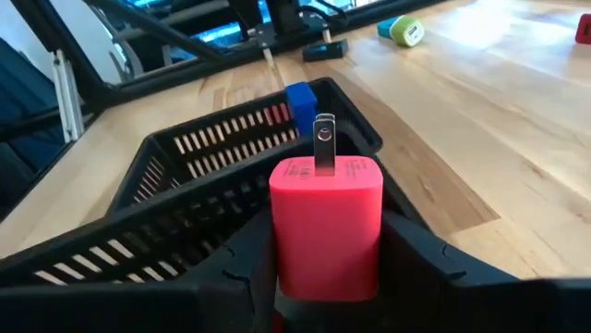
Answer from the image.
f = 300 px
Q: What's the camera depth reading for the pink wall charger, in inches?
A: roughly 3.1in
Q: What would the pink wall charger measure tip to tip, in inches?
A: roughly 2.1in
Q: Check whether the pink wall charger measures more than 0.6in from side to side.
A: yes
